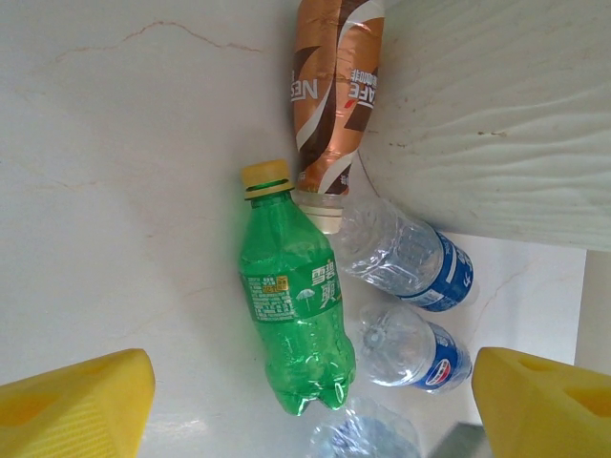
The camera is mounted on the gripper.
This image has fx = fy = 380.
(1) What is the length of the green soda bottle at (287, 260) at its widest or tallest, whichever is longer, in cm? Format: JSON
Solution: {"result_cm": 15.4}
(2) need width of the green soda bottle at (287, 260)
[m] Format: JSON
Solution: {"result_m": 0.057}
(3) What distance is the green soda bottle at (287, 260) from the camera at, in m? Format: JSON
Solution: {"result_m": 0.221}
